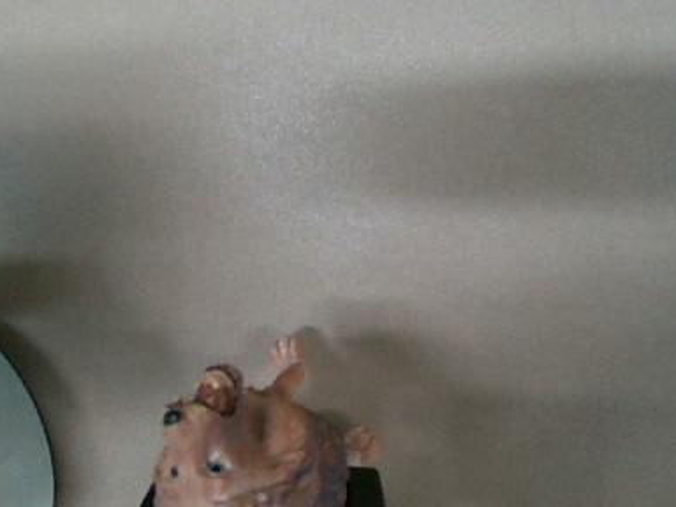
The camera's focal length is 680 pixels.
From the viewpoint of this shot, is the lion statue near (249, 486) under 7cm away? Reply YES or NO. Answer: NO.
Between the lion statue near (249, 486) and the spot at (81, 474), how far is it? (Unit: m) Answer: 0.122m.
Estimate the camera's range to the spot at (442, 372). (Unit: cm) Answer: 18.0cm.
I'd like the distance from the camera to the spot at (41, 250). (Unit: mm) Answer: 198mm.
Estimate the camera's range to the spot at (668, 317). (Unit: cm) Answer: 16.7cm.
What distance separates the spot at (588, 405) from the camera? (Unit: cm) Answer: 17.4cm.
